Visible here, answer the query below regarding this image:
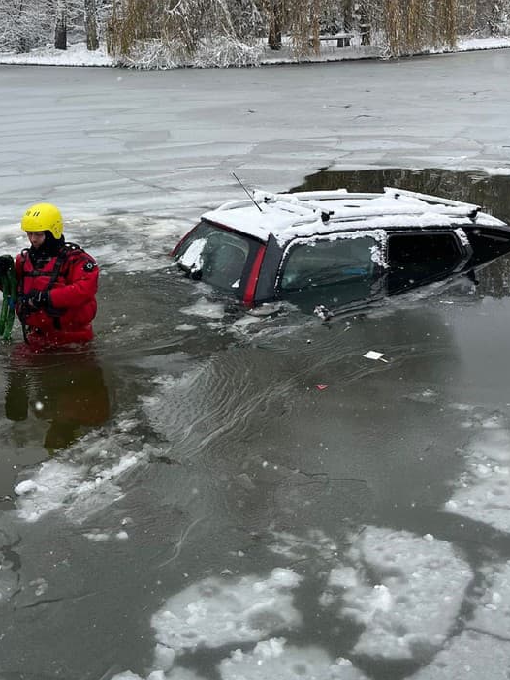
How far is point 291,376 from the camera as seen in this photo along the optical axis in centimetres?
636

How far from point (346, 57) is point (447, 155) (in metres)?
15.6

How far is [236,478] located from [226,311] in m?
2.46

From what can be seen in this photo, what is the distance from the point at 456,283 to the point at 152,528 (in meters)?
4.39

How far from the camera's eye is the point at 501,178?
41.2 ft

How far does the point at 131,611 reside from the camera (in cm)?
411

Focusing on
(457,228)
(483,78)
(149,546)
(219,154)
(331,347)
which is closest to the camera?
(149,546)

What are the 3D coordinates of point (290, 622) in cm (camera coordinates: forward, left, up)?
(402, -15, -122)

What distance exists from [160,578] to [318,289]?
362cm

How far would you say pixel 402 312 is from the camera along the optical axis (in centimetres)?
742

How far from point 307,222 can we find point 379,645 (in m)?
4.03

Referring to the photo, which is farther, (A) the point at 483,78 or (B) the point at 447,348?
(A) the point at 483,78

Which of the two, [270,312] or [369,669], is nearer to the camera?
[369,669]

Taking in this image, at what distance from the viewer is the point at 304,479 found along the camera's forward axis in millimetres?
5143

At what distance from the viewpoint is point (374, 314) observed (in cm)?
732

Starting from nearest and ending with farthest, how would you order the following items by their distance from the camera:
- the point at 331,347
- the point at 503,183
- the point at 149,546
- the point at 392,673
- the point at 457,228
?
the point at 392,673, the point at 149,546, the point at 331,347, the point at 457,228, the point at 503,183

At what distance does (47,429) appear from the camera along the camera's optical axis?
579 centimetres

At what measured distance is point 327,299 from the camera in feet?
24.3

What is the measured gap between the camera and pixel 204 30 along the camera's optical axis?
27.5 meters

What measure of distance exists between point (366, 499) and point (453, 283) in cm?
368

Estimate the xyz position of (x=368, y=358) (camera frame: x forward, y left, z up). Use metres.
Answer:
(6.60, -0.83, -0.13)

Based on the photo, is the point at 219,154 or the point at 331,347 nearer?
the point at 331,347

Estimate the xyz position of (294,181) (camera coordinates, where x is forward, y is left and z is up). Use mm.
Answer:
(12303, -548, 2209)
